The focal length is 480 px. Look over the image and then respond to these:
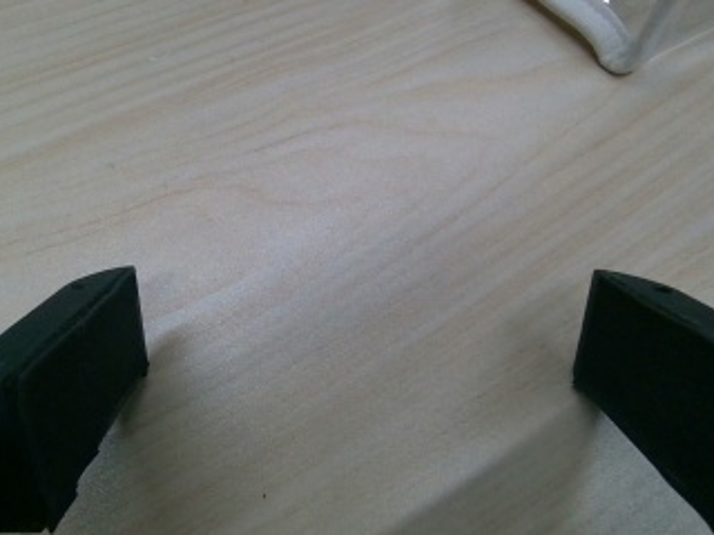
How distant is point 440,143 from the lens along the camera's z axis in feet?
0.41

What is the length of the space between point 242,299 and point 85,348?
0.126 ft

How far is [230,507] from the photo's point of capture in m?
0.08

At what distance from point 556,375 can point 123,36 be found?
0.478 ft

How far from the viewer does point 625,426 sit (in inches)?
3.08

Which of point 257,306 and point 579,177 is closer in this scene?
point 257,306

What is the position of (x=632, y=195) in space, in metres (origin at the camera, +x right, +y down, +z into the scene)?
(0.067, -0.018, 0.123)

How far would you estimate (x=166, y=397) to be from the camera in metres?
0.09

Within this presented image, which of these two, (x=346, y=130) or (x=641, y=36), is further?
(x=641, y=36)

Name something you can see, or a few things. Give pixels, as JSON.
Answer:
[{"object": "clear bag", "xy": [628, 34]}]

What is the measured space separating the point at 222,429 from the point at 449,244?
6.3 cm

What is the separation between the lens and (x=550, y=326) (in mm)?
105

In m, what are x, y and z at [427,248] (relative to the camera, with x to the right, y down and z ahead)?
(0.016, -0.004, 0.111)

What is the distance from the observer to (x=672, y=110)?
0.451 ft

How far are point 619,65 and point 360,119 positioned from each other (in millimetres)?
76

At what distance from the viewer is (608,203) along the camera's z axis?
12.1 centimetres

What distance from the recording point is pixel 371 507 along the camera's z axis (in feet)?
0.28

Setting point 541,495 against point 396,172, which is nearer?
point 541,495
